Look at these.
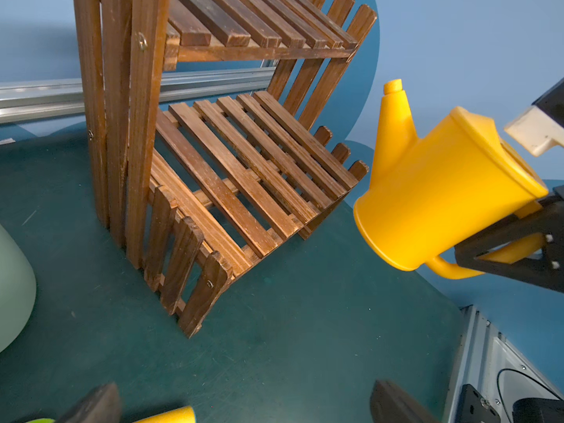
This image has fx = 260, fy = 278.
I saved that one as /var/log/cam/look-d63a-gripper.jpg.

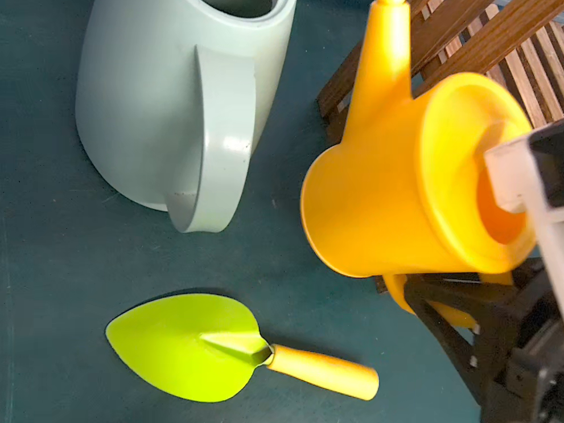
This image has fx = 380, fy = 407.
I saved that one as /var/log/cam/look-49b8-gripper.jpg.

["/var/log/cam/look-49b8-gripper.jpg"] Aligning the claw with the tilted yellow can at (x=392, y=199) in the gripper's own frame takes 1.4 inches right and 0.2 inches up.
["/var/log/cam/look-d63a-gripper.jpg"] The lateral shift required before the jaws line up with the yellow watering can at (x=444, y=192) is 6.6 inches right.
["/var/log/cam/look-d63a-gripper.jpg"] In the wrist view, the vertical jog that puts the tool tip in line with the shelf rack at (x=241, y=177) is 0.2 inches up.
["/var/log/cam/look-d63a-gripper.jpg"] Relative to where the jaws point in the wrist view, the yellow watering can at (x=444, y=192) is 0.5 inches up.
